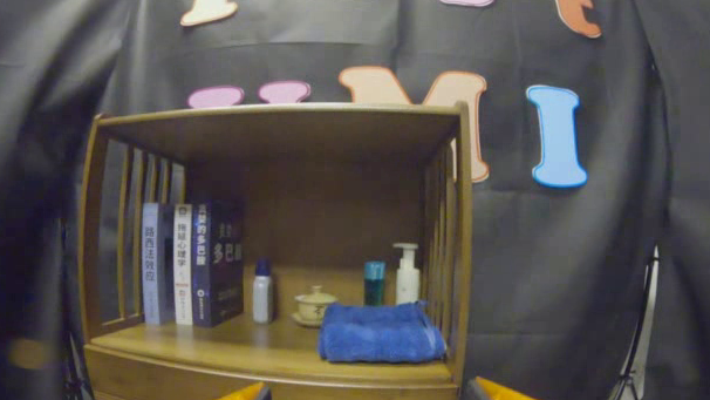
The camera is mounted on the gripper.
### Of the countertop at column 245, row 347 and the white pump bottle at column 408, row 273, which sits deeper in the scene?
The white pump bottle

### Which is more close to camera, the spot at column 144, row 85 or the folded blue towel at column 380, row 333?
The folded blue towel at column 380, row 333

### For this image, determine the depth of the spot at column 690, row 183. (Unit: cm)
Roughly 73.0 cm

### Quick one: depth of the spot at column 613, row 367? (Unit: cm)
Roughly 82.2 cm

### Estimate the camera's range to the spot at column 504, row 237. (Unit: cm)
Roughly 83.8 cm

